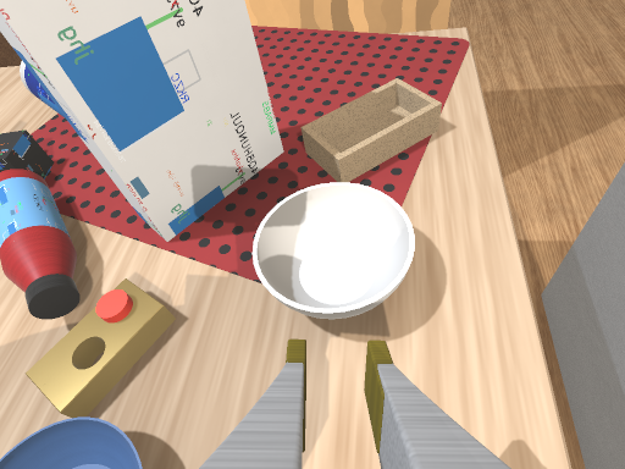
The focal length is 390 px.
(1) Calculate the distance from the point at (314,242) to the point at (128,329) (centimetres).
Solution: 13.6
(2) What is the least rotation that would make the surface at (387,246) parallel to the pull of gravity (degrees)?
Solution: 38
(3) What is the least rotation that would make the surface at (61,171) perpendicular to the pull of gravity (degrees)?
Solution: 0
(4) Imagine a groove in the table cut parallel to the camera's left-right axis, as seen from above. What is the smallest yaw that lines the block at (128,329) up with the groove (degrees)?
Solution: 55
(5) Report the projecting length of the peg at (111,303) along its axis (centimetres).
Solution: 0.7
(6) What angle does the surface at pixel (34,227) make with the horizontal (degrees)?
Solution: 30
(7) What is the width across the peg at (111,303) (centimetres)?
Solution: 2.1
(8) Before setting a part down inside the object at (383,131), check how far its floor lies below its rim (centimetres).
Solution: 2.2
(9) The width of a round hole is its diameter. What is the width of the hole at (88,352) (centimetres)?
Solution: 2.1
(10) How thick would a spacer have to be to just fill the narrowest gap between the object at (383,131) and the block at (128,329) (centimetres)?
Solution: 16.6
